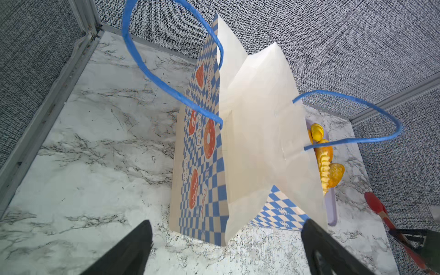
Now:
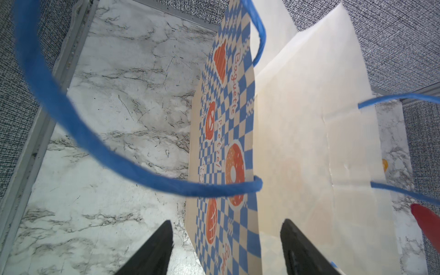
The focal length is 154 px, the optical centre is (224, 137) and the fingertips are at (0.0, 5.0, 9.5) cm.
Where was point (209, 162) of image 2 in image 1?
[192, 150]
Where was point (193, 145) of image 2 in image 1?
[178, 149]
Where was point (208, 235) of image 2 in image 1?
[191, 202]
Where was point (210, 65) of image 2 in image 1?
[192, 81]
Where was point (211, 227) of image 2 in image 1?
[193, 196]
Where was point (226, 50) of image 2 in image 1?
[204, 67]
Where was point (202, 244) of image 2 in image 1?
[185, 217]
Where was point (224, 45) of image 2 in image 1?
[202, 64]
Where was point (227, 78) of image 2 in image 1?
[204, 83]
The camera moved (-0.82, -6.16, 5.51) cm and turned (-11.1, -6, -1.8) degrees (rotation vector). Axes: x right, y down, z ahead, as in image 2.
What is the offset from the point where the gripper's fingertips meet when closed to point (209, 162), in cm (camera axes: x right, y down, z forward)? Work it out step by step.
Same point in image 1: (192, 150)
Lens distortion: small
With the camera's turn undone = (192, 150) rotated by (11.1, 6, 1.8) degrees = (209, 119)
Disparity in y = 119 - 162 = -43 px
Pixels from centre = 119 - 137 = -18 px
Depth = (focal length · move down - pixels from centre · move ahead) / disparity = (154 · (-6.16) - (-18) · 5.51) / (-43) = (-948.64 - (-99.18)) / (-43) = -849.46 / (-43) = 19.8 cm
Right of the camera ≈ -1.9 cm
Down from the camera ≈ 3.0 cm
Offset = (right, down, depth) - fingertips = (-1.9, 3.0, 19.8) - (0.0, 5.0, 9.5) = (-1.9, -2.0, 10.3) cm
Would the fingertips close on that exact spot? no
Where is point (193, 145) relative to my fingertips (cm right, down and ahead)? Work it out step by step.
Same point in image 1: (178, 149)
Lens distortion: small
With the camera's turn undone = (178, 149) rotated by (11.1, 6, 1.8) degrees = (195, 118)
Disparity in y = 118 - 145 = -27 px
Pixels from centre = 118 - 137 = -19 px
Depth = (focal length · move down - pixels from centre · move ahead) / disparity = (154 · (-6.16) - (-19) · 5.51) / (-27) = (-948.64 - (-104.69)) / (-27) = -843.95 / (-27) = 31.3 cm
Right of the camera ≈ -6.2 cm
Down from the camera ≈ 1.4 cm
Offset = (right, down, depth) - fingertips = (-6.2, 1.4, 31.3) - (0.0, 5.0, 9.5) = (-6.2, -3.6, 21.8) cm
Would the fingertips close on that exact spot? no
